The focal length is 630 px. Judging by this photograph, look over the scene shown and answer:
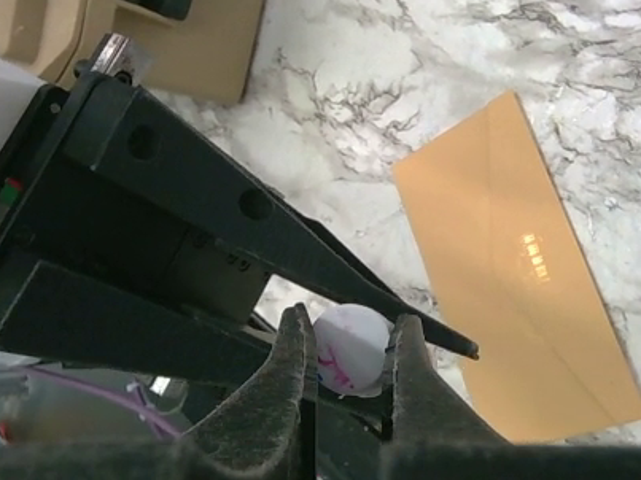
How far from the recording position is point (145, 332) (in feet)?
0.509

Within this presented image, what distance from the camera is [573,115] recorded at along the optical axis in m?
0.375

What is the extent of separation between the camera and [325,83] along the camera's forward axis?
1.720ft

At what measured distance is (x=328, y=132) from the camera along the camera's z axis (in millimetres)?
519

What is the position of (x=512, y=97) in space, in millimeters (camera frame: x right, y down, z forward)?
(127, -94, 400)

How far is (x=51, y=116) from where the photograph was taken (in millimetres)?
154

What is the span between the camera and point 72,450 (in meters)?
0.036

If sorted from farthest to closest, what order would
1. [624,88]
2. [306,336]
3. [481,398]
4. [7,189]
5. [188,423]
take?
[188,423] → [481,398] → [624,88] → [7,189] → [306,336]

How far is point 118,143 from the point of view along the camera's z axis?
14.2 centimetres

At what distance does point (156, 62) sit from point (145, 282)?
0.378 m

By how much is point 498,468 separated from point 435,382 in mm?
67

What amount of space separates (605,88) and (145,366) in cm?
32.2

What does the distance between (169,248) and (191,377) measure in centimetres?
3.4

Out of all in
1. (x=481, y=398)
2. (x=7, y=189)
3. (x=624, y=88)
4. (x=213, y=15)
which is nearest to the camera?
(x=7, y=189)

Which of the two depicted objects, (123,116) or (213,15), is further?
(213,15)

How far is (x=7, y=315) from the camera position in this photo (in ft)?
0.451

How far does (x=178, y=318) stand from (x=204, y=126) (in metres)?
0.501

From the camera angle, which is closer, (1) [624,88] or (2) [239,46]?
(1) [624,88]

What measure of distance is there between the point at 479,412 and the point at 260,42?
38.1 cm

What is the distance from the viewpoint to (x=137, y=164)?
14.5cm

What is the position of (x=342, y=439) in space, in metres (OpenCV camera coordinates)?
(0.018, 0.156, 0.487)

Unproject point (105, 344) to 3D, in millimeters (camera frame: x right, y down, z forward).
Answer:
(-49, 24, 151)

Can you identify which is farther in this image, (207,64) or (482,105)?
(207,64)
